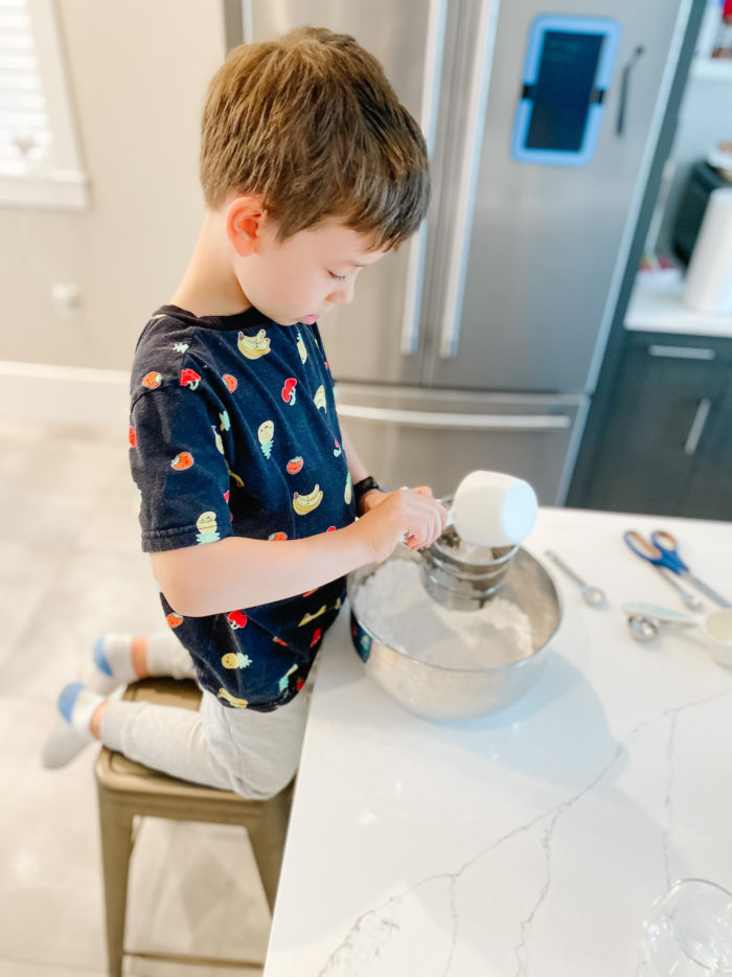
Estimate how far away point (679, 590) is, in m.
1.00
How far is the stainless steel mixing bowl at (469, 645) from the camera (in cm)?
77.4
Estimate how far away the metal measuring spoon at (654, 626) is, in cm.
94.7
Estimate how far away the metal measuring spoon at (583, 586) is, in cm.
98.6
